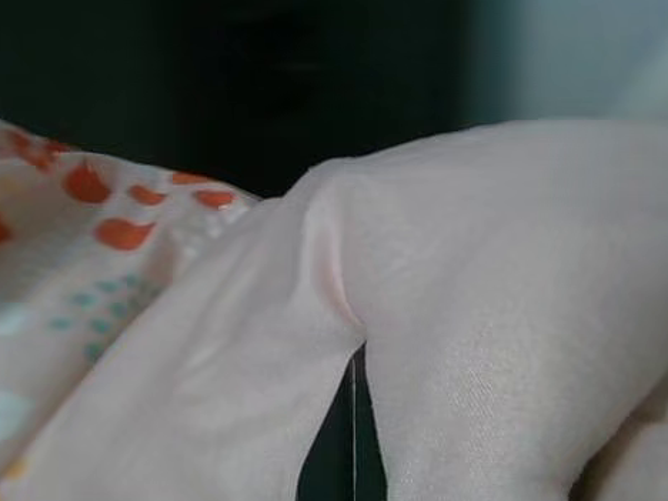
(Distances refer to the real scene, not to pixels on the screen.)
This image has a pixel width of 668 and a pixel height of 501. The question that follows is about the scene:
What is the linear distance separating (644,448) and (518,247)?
30 millimetres

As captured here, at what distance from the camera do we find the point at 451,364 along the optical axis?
7.0cm

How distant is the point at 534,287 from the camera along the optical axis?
72 mm

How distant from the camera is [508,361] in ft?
0.217

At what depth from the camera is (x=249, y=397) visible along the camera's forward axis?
11.8cm

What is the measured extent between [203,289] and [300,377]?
0.218ft

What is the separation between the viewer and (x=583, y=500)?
0.067 meters

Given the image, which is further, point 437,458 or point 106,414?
point 106,414

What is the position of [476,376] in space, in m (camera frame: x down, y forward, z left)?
(0.015, 0.067, -0.017)

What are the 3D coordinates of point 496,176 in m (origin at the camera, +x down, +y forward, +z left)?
(-0.014, 0.110, -0.031)

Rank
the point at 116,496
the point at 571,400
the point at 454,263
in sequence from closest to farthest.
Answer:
the point at 571,400 < the point at 454,263 < the point at 116,496

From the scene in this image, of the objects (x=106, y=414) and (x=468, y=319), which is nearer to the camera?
(x=468, y=319)

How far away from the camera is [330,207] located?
0.134 metres

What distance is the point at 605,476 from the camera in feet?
0.214

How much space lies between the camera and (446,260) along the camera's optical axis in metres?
0.090

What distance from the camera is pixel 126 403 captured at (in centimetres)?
14.5

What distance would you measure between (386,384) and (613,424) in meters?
0.029

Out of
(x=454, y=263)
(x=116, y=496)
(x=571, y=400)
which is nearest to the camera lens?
(x=571, y=400)

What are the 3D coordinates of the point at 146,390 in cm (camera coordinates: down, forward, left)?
(3.5, 14.6, 4.7)

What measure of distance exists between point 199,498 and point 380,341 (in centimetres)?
5.2

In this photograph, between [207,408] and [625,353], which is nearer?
[625,353]
